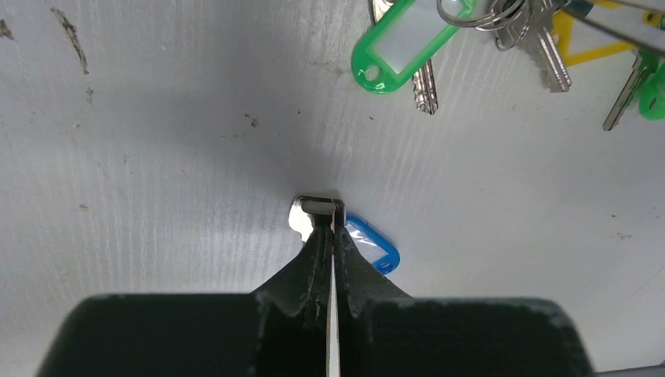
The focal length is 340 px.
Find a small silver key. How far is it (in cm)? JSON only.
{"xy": [423, 76], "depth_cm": 12.4}
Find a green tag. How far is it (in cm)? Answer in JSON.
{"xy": [409, 34], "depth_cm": 11.3}
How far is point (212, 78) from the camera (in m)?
0.106
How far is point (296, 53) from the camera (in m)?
0.109
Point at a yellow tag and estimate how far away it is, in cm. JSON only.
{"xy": [608, 47], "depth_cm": 14.0}
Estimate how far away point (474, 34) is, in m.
0.121
